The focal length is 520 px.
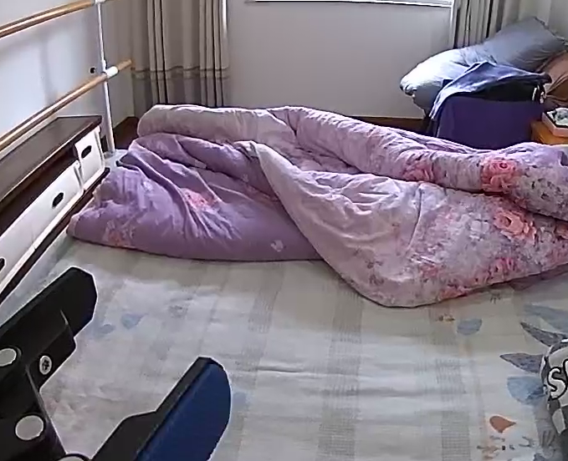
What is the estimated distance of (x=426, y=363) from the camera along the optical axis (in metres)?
1.095

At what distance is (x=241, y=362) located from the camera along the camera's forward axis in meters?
1.142

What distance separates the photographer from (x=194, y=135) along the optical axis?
1971 millimetres

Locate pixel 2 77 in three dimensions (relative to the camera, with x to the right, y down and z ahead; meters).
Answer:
(-1.628, -0.804, 2.483)

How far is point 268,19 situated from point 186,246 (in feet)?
8.537

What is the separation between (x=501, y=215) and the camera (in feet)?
4.270

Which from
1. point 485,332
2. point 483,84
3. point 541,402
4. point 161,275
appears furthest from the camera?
point 483,84

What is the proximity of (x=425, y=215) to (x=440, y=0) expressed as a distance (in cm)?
253.9

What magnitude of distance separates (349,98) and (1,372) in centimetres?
374.0

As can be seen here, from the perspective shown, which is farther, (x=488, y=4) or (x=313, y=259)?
(x=488, y=4)

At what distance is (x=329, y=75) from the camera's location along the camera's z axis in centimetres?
364.0

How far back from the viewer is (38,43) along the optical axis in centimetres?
276.5

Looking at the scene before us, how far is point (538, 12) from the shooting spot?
10.125 feet

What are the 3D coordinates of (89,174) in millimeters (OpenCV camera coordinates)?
(-1175, -312, 2897)

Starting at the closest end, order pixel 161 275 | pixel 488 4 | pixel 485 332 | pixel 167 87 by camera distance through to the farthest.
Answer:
pixel 485 332
pixel 161 275
pixel 488 4
pixel 167 87

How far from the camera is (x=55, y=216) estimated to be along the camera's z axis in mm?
2560

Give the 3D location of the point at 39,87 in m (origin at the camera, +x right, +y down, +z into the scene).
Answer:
(-1.559, -0.836, 2.844)

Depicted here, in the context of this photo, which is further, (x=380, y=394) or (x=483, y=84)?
(x=483, y=84)

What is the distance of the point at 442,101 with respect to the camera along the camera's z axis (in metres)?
2.605

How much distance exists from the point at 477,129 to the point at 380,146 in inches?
42.22

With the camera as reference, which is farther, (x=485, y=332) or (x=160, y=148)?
(x=160, y=148)

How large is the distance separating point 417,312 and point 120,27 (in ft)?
11.121

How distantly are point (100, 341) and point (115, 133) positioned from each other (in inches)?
114.00
